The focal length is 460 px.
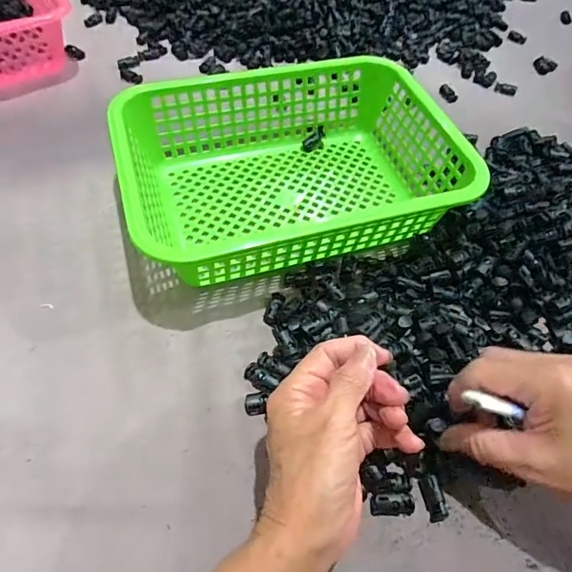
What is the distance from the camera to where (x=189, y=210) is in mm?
448

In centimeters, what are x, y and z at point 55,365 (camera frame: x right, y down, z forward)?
(-17.5, 6.1, 35.0)

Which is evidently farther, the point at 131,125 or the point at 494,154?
the point at 494,154

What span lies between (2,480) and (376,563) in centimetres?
24.6

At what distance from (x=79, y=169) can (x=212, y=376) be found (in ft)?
0.892

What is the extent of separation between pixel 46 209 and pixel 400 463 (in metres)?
0.388

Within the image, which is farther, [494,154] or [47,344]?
[494,154]

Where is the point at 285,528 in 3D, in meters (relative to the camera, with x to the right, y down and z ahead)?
(0.000, 0.118, 0.222)

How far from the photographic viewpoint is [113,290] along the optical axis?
1.296ft

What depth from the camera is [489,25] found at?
28.11 inches

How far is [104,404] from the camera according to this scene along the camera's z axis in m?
0.335

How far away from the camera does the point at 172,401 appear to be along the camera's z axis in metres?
0.339

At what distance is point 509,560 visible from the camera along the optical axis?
290 millimetres

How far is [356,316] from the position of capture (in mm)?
362

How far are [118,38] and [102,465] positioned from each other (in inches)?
22.49

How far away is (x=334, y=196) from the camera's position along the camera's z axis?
471mm

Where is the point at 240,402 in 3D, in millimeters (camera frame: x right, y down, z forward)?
(-33, 85, 337)

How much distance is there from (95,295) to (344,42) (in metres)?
0.486

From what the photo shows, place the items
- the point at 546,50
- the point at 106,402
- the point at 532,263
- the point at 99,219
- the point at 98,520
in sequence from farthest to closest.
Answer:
1. the point at 546,50
2. the point at 99,219
3. the point at 532,263
4. the point at 106,402
5. the point at 98,520

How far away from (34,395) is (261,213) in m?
0.247

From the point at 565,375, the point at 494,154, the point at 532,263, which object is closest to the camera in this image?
the point at 565,375

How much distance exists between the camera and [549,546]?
0.299 meters

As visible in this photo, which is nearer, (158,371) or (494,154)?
(158,371)
